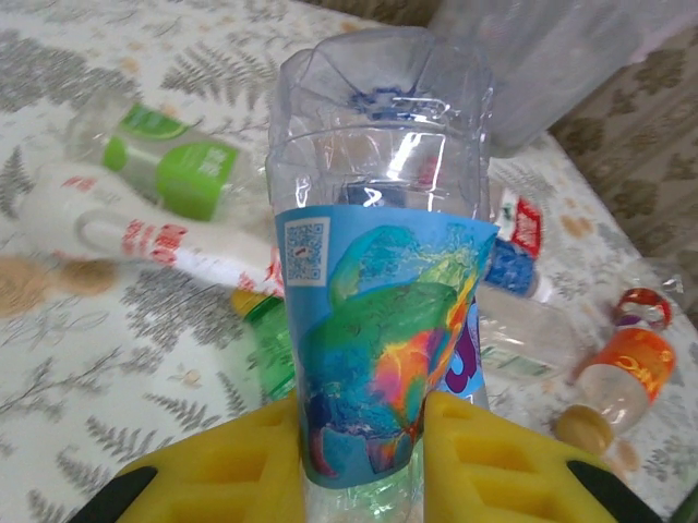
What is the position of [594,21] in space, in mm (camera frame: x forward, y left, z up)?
(427, -246, 245)

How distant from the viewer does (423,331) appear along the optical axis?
7.4 centimetres

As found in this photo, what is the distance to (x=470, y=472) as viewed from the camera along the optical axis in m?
0.061

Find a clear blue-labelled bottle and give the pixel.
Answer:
(376,283)

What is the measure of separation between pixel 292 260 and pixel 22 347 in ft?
0.756

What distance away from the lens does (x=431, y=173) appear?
0.079 meters

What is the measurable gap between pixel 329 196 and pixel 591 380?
411 millimetres

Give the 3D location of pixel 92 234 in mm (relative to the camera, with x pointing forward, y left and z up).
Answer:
(217, 134, 14)

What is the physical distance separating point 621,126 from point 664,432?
0.497 meters

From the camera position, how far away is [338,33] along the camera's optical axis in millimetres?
573

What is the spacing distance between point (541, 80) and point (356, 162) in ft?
1.652

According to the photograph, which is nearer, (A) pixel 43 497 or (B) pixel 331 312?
(B) pixel 331 312

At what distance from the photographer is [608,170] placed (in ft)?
2.397

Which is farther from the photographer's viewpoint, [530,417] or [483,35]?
[483,35]

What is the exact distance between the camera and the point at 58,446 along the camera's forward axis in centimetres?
21.3

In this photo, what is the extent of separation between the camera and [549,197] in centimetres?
60.2

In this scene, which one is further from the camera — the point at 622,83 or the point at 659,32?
the point at 622,83

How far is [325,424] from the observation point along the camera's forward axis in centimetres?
7.2
